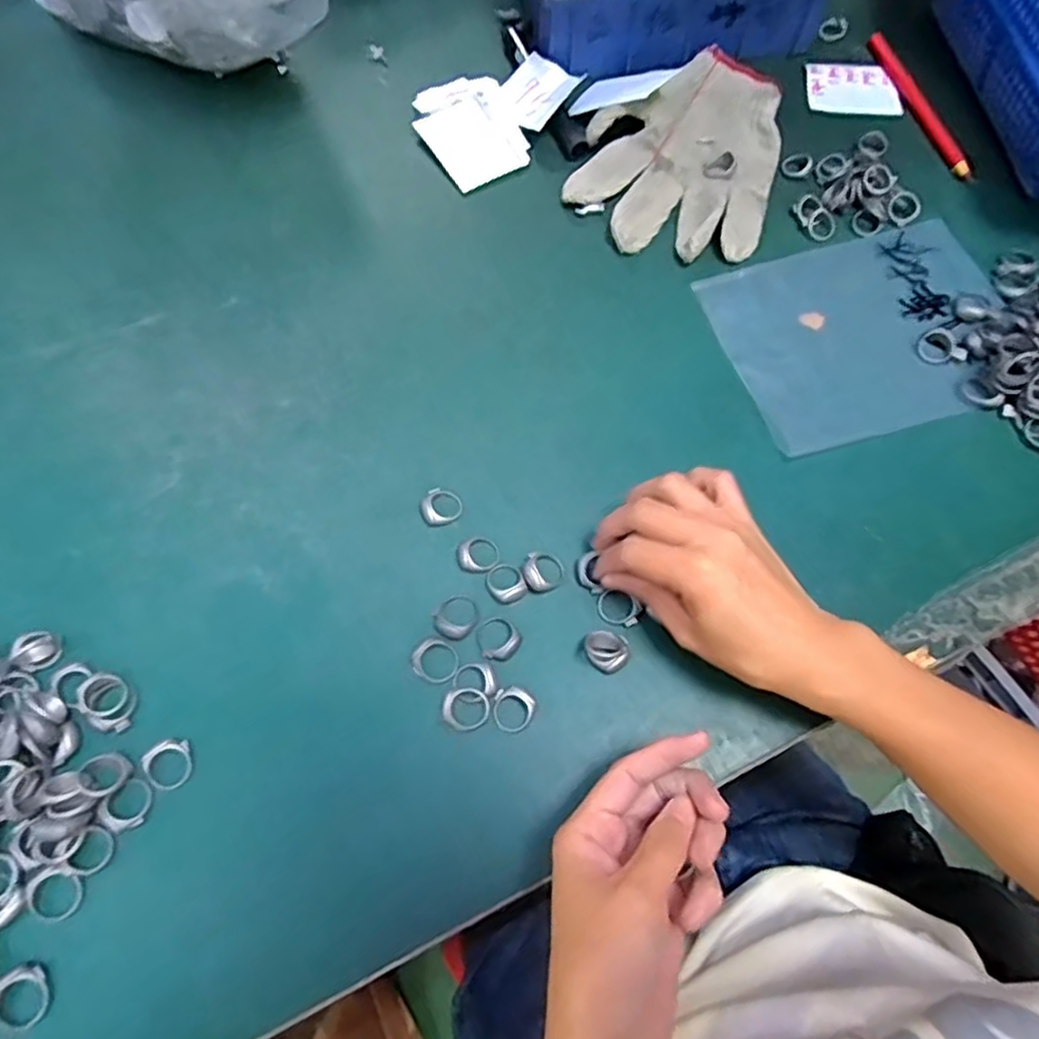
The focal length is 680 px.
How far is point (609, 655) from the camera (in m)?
0.359
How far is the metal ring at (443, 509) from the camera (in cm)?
39.6
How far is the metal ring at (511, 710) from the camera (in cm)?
35.4
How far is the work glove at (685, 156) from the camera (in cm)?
50.7
